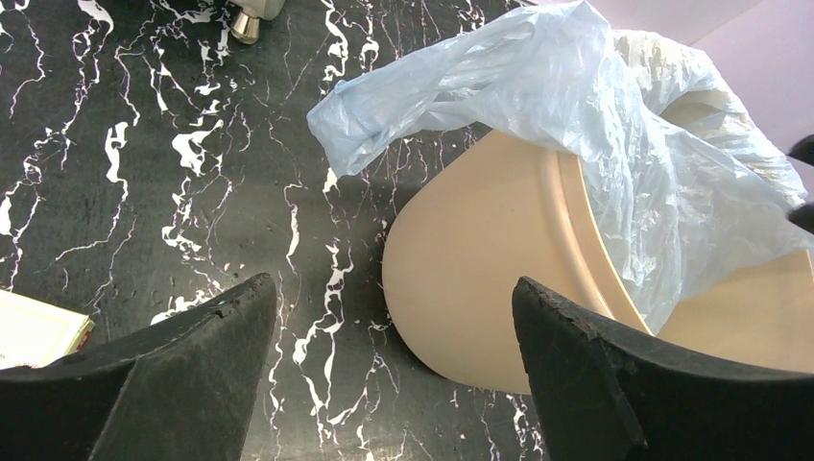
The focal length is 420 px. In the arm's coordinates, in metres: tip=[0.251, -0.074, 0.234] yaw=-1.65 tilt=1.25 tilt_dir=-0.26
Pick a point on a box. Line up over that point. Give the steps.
Box: pixel (43, 330)
Where the gripper would land: (261, 334)
Error right in the image: about -0.134 m
Error up in the image: about -0.007 m
Image right, in the arm's axes = (cos(yaw), sin(yaw)) = (cos(-1.65), sin(-1.65)) = (-0.079, -0.997)
Image up, in the arm's axes = (-sin(yaw), cos(yaw)) = (0.997, -0.079)
Move = error right * image right + error up * image up = -0.134 * (-0.079, -0.997) + (-0.007) * (0.997, -0.079) = (0.004, 0.134) m
Target = tip + move = (0.251, -0.074) + (0.004, 0.134) = (0.255, 0.060) m
Distance to move = sqrt(0.004^2 + 0.134^2) = 0.134 m
Lined up before the move (within 0.02 m)? 0.134 >= 0.02, so no
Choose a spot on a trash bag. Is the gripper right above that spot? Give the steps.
Trash bag: pixel (620, 98)
Where the gripper would land: (261, 334)
Error right in the image: about 0.087 m
Error up in the image: about 0.082 m
Image right, in the arm's axes = (cos(yaw), sin(yaw)) = (cos(-1.65), sin(-1.65)) = (-0.079, -0.997)
Image up, in the arm's axes = (-sin(yaw), cos(yaw)) = (0.997, -0.079)
Move = error right * image right + error up * image up = 0.087 * (-0.079, -0.997) + 0.082 * (0.997, -0.079) = (0.075, -0.093) m
Target = tip + move = (0.251, -0.074) + (0.075, -0.093) = (0.326, -0.167) m
Distance to move = sqrt(0.075^2 + (-0.093)^2) = 0.119 m
Lined up (within 0.02 m)? 0.119 >= 0.02, so no
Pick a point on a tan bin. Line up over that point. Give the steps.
Tan bin: pixel (495, 225)
Where the gripper would land: (261, 334)
Error right in the image: about 0.081 m
Error up in the image: about 0.047 m
Image right, in the arm's axes = (cos(yaw), sin(yaw)) = (cos(-1.65), sin(-1.65)) = (-0.079, -0.997)
Image up, in the arm's axes = (-sin(yaw), cos(yaw)) = (0.997, -0.079)
Move = error right * image right + error up * image up = 0.081 * (-0.079, -0.997) + 0.047 * (0.997, -0.079) = (0.040, -0.084) m
Target = tip + move = (0.251, -0.074) + (0.040, -0.084) = (0.291, -0.158) m
Distance to move = sqrt(0.040^2 + (-0.084)^2) = 0.093 m
Lined up before the move (within 0.02 m)? 0.093 >= 0.02, so no
